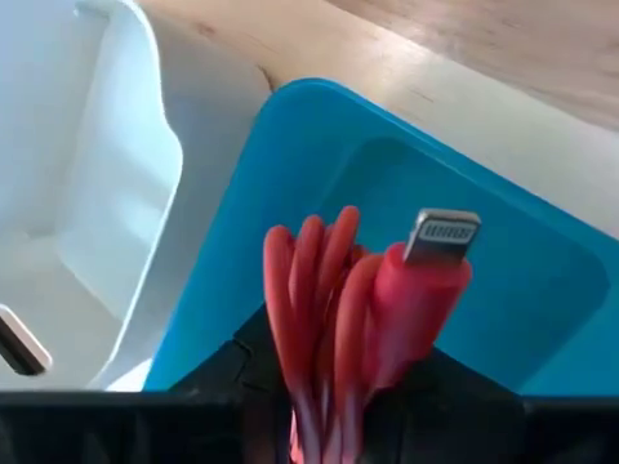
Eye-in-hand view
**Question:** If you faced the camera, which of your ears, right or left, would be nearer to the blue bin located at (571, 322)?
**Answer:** left

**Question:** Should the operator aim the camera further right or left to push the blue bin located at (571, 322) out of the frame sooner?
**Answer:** left

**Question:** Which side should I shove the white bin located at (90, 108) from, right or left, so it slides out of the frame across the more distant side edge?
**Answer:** left

